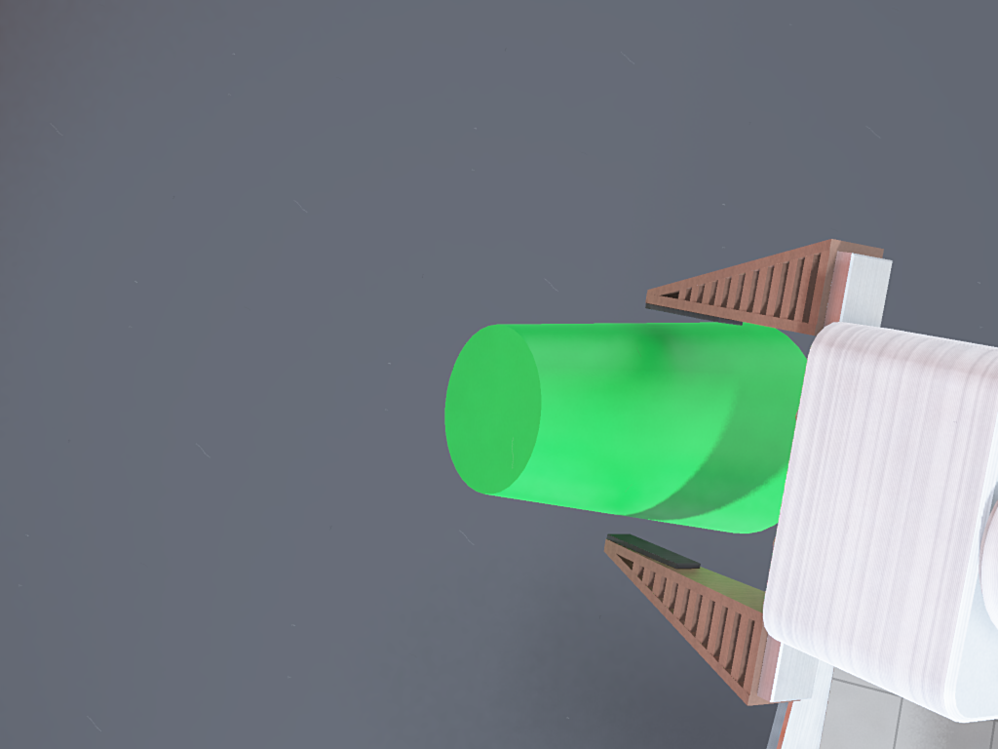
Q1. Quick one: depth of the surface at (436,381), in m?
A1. ~1.45 metres

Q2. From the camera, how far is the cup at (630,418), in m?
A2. ~0.39 metres

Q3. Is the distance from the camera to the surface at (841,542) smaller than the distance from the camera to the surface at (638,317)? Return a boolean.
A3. True

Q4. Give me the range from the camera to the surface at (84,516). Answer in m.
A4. ~1.40 metres

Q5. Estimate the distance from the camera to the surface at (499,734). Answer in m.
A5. ~1.35 metres

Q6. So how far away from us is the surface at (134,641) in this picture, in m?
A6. ~1.37 metres

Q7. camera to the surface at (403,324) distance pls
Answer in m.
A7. ~1.46 metres

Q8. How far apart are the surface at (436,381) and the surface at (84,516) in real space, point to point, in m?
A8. ~0.40 metres

